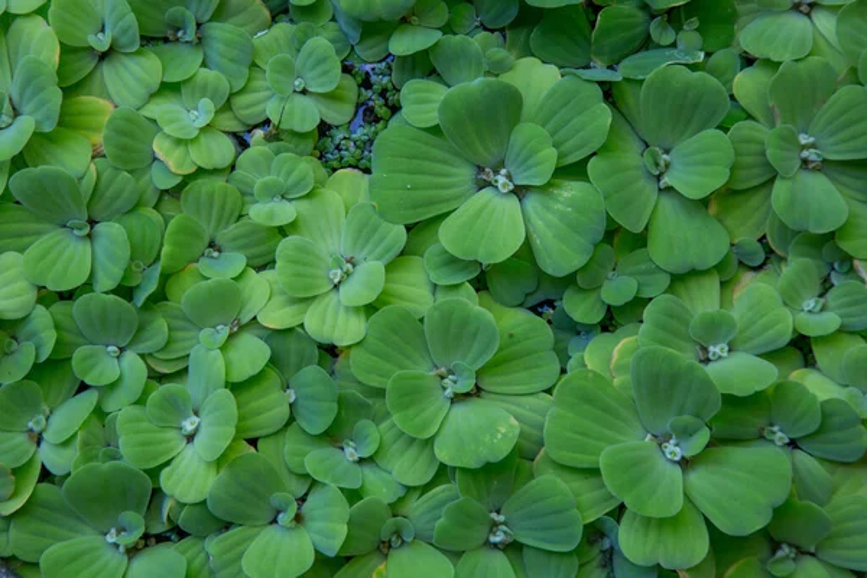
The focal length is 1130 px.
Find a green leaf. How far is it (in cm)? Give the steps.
Position in the image: (739, 486)
Opposite edges: (684, 489), (789, 483)
Span in the image = sqrt((789 - 684)^2 + (489 - 483)^2) = 105 px
Real span ≈ 5.6 cm
Distance = focal length * real span / span in the image = 1130 * 5.6 / 105 = 60.3 cm
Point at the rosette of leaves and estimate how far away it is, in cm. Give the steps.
Position in the image: (663, 457)
Opposite edges: (565, 379), (756, 529)
Span in the image = sqrt((756 - 565)^2 + (529 - 379)^2) = 243 px
Real span ≈ 13.1 cm
Distance = focal length * real span / span in the image = 1130 * 13.1 / 243 = 60.9 cm
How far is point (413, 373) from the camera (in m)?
0.633
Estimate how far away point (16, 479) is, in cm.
64.5
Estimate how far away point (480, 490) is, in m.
0.627
